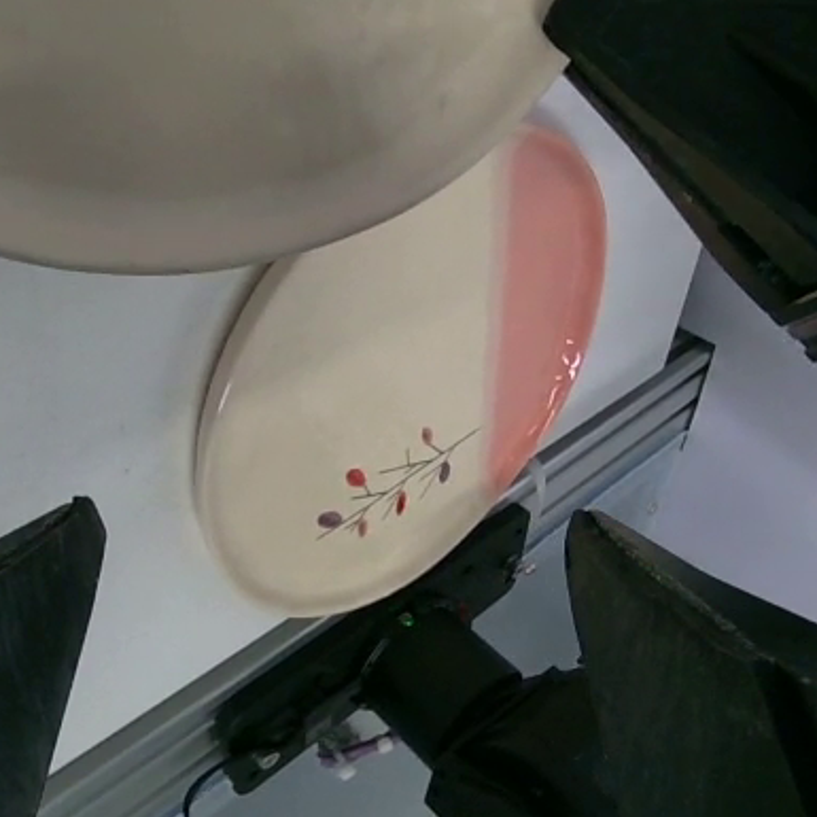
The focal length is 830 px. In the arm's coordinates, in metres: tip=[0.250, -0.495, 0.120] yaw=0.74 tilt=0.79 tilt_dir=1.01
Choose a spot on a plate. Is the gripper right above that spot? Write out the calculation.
Plate: at (397, 366)
Where the gripper would land: (58, 303)
Error right in the image: about 0.116 m
Error up in the image: about -0.072 m
Image right, in the arm's axes = (cos(yaw), sin(yaw)) = (cos(0.74), sin(0.74)) = (0.738, 0.674)
Image up, in the arm's axes = (-sin(yaw), cos(yaw)) = (-0.674, 0.738)
Move = error right * image right + error up * image up = 0.116 * (0.738, 0.674) + (-0.072) * (-0.674, 0.738) = (0.134, 0.025) m
New position = tip + move = (0.250, -0.495) + (0.134, 0.025) = (0.384, -0.470) m
Length of the move = sqrt(0.134^2 + 0.025^2) = 0.136 m
Lined up (within 0.02 m)? 0.136 >= 0.02, so no
